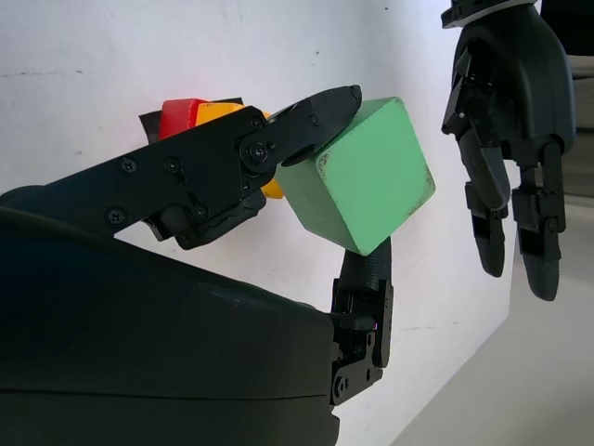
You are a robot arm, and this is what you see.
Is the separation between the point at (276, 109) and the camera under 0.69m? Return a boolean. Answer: True
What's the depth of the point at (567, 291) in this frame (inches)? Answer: In this image, the depth of the point at (567, 291) is roughly 60.8in.
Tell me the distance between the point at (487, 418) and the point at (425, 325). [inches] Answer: From the point at (487, 418) to the point at (425, 325) it is 22.7in.
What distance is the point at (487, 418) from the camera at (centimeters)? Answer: The depth of the point at (487, 418) is 99.0cm.
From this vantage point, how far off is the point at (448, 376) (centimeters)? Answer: The range from the camera to the point at (448, 376) is 78.0cm.
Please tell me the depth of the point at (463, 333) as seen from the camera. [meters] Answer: Along the camera's viewing axis, the point at (463, 333) is 0.769m out.
